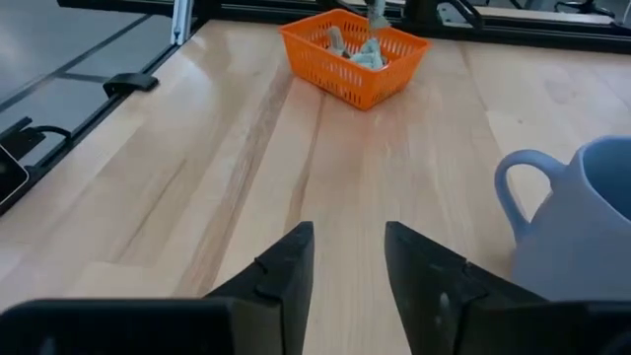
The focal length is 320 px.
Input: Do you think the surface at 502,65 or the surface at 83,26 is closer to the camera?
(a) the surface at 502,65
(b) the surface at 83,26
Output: a
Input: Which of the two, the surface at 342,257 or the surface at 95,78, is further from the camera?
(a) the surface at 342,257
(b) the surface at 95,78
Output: b
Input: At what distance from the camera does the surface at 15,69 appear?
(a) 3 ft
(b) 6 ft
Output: b
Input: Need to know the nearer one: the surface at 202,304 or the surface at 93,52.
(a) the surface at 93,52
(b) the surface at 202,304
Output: b
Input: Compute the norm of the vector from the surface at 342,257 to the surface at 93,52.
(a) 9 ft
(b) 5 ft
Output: a
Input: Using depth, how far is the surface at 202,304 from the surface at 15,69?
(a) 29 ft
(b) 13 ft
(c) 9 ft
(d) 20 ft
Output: c
